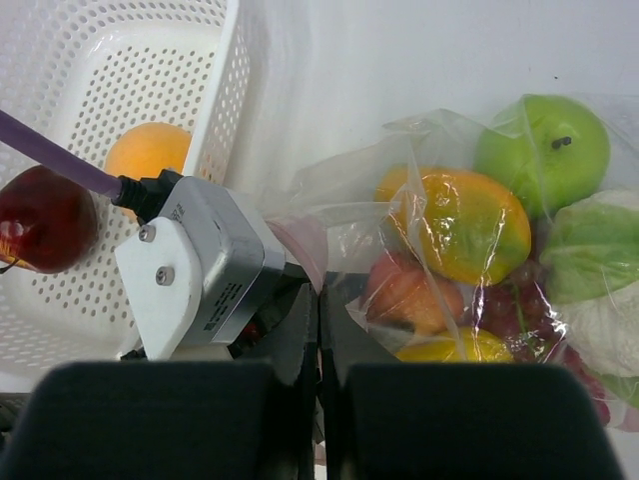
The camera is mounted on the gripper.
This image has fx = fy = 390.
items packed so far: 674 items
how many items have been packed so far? 674 items
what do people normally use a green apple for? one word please eating
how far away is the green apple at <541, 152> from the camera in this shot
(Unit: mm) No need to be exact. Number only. 232
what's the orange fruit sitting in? a white plastic basket
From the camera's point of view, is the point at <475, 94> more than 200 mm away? Yes
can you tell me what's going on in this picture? a robot gripper is over a clear plastic bag of assorted fruit and veg, with a white basket holding a couple of fruits beside it.
